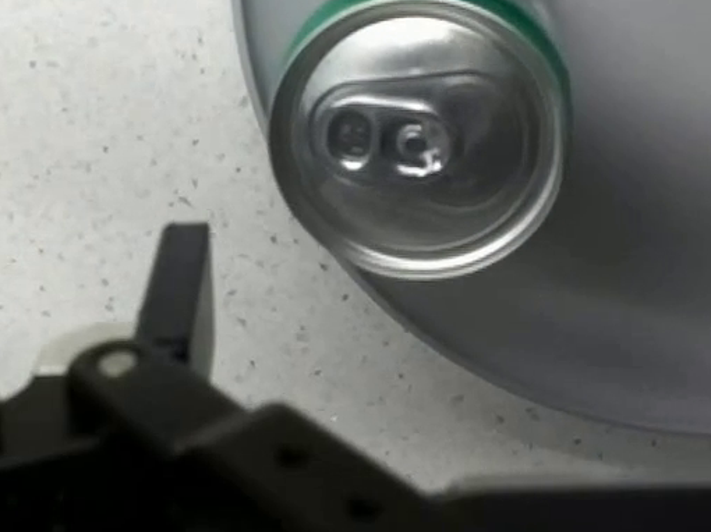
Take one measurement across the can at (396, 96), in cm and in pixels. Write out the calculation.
Physical size ≈ 5.2 cm
Endpoints: (272, 96), (569, 96)
Size in pixels = 569 − 272 = 297 px
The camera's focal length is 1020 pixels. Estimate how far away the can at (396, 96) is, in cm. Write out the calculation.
Distance = focal length × physical size / size in pixels = 1020 × 5.2 / 297 = 17.9 cm
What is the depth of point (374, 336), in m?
0.316
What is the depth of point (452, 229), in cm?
18.6
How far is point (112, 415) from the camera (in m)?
0.105
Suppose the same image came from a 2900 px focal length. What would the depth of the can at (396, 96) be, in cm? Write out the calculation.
Distance = focal length × physical size / size in pixels = 2900 × 5.2 / 297 = 50.8 cm
